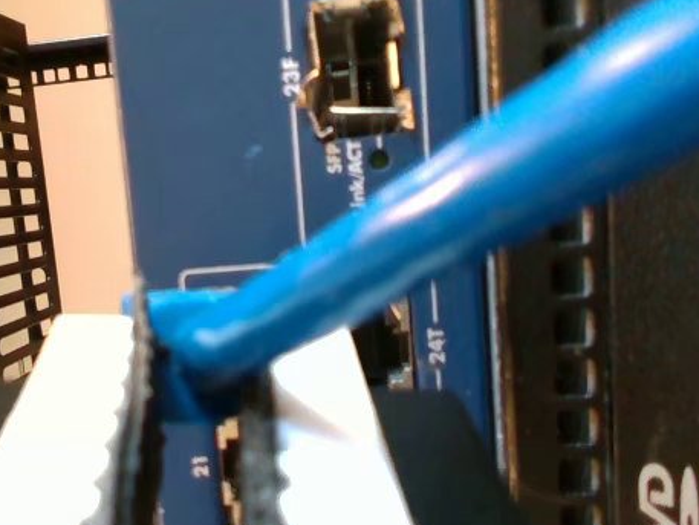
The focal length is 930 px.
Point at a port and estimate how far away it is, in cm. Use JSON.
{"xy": [352, 95], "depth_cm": 12.3}
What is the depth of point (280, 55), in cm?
12.4
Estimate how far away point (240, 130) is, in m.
0.126
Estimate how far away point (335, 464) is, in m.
0.082
